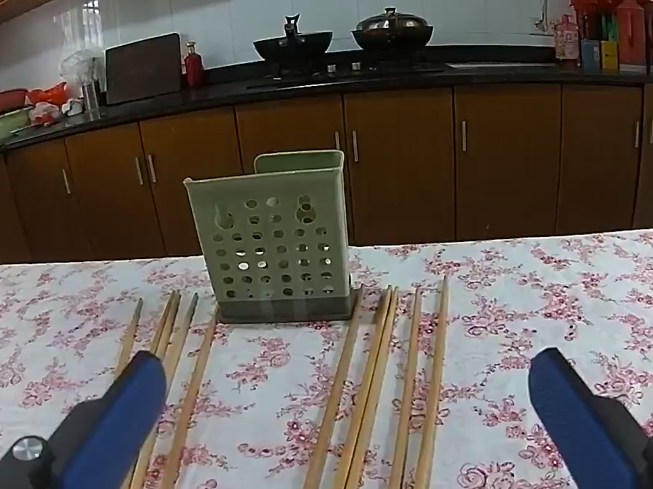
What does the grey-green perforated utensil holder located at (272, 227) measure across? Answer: Probably around 0.128 m.
